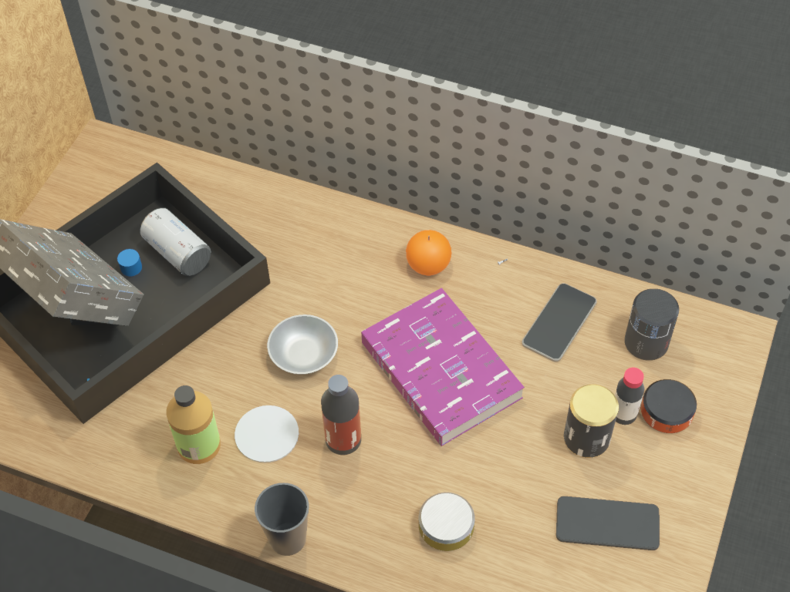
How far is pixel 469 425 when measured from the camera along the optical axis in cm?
204.3

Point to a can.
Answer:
[175, 241]

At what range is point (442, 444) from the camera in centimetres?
203.3

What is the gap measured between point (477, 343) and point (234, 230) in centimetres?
46.4

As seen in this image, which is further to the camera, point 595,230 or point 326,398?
point 595,230

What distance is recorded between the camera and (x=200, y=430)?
1940 mm

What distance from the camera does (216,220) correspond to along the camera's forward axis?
220.7 cm

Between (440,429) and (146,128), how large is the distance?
37.68 inches

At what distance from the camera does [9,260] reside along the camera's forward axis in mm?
2029

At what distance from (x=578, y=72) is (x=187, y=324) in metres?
2.049

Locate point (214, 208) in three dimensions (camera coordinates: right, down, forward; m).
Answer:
(-0.327, -0.159, 2.319)

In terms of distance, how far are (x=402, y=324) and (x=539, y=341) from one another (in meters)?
0.232

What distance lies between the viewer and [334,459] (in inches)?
79.58

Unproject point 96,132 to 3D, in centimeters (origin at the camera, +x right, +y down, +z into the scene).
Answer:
(-56.7, -31.0, 242.9)

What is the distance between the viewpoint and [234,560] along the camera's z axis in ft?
9.599

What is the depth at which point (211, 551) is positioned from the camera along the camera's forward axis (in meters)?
2.940

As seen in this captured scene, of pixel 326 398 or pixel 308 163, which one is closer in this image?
pixel 326 398

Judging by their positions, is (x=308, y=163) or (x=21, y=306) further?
(x=308, y=163)
